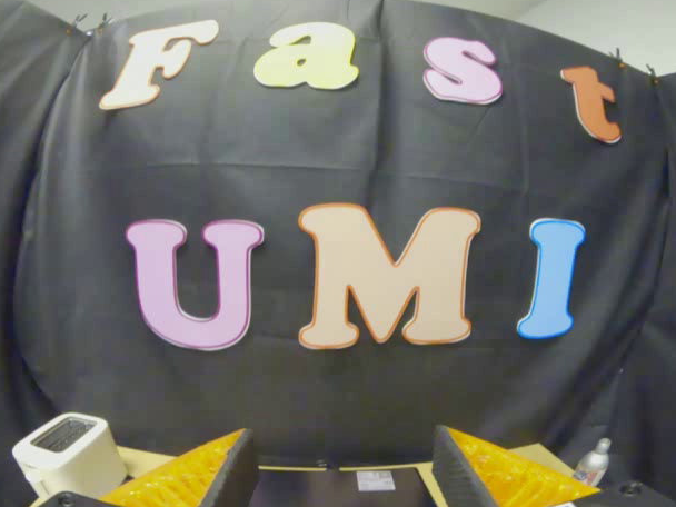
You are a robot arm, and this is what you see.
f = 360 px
The estimated depth of the white toaster seen at (69, 453) from the camera is 0.350 meters.
The scene depth at the surface at (518, 56) is 0.733 meters.
Looking through the camera, the surface at (289, 275) is about 0.700 meters away.
The z-distance from the camera to the surface at (384, 449) is 0.711 meters.
From where the picture was taken, the surface at (491, 93) is about 0.730 meters away.
Along the camera's viewing axis, the surface at (644, 264) is 0.761 meters out.
